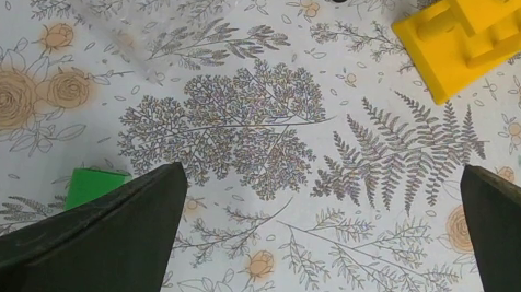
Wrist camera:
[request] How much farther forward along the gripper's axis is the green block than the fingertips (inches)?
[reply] 3.0 inches.
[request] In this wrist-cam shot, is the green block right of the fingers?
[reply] No.
